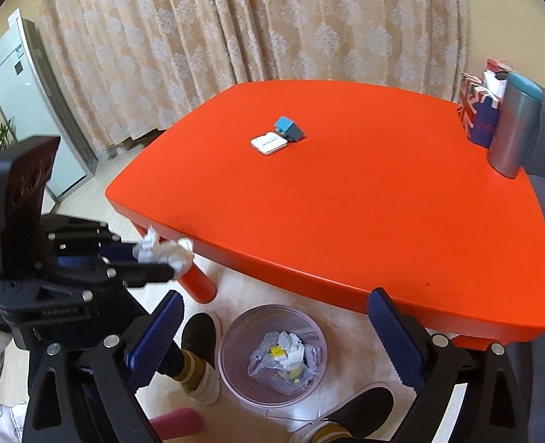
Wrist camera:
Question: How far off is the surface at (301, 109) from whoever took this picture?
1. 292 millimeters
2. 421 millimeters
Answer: 2

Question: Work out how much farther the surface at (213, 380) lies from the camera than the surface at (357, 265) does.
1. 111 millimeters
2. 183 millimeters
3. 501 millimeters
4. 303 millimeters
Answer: 4

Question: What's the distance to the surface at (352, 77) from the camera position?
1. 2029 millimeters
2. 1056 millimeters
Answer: 2

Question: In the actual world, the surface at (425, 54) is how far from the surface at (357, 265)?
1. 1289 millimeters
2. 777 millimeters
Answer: 1

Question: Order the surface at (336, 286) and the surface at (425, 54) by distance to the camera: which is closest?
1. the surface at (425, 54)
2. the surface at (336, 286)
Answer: 2

